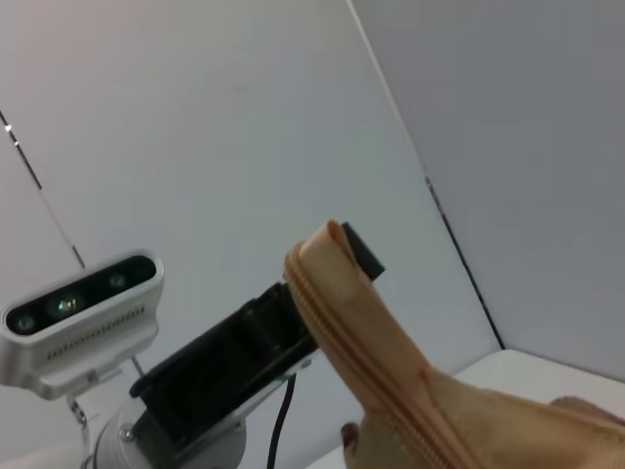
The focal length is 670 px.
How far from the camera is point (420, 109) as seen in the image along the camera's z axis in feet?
2.564

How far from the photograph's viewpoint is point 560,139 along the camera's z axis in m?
0.584

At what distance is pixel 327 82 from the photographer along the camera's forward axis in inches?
31.74

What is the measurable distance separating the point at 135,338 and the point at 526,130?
0.420 m

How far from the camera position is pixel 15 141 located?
716 mm

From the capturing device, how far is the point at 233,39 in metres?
0.775

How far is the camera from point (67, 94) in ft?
2.388

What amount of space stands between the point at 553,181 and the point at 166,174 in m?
0.407

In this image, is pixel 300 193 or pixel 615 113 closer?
pixel 615 113

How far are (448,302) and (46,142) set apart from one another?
0.507m

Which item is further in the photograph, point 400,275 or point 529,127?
point 400,275

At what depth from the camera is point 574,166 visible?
0.584 meters

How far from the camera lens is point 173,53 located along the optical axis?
757 mm

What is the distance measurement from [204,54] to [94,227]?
228mm

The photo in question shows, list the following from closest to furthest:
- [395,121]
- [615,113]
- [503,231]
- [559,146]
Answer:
[615,113]
[559,146]
[503,231]
[395,121]

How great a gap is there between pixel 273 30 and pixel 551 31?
1.141 ft

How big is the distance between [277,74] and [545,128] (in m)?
0.325

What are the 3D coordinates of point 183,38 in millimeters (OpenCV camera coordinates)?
(-143, -217, 760)

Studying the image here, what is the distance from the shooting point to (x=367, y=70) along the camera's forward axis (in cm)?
81.9

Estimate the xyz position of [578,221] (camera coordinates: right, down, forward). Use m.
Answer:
(0.239, -0.011, 0.609)

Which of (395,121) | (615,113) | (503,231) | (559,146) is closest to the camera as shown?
(615,113)

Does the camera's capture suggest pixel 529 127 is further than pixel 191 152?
No

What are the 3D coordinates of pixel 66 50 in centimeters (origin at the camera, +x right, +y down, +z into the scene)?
(-25.9, -19.4, 72.6)
